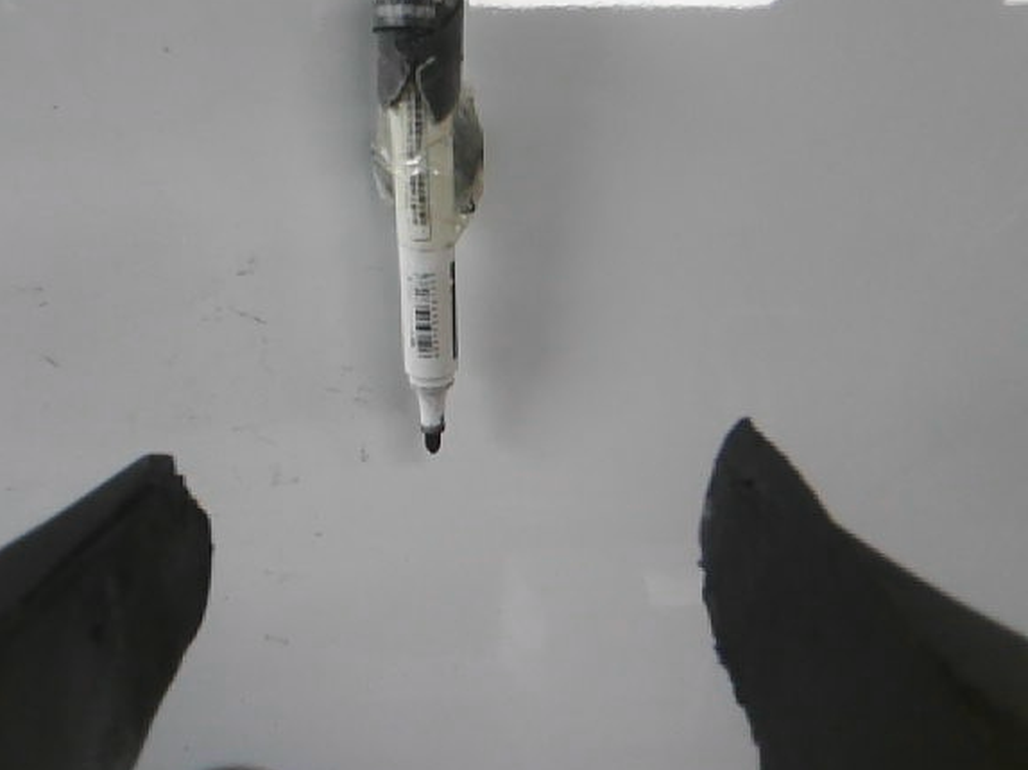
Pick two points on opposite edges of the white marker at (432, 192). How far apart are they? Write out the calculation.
Actual span ≈ 2.6 cm
Endpoints: (380, 192), (480, 192)
Span in pixels = 480 - 380 = 100 px
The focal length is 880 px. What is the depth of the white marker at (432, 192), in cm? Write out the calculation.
Distance = focal length · actual span / span in pixels = 880 · 2.6 / 100 = 22.9 cm
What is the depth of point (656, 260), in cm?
25.1
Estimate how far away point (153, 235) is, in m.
0.243
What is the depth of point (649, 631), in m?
0.290
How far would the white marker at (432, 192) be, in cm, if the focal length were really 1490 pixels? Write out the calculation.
Distance = focal length · actual span / span in pixels = 1490 · 2.6 / 100 = 38.7 cm
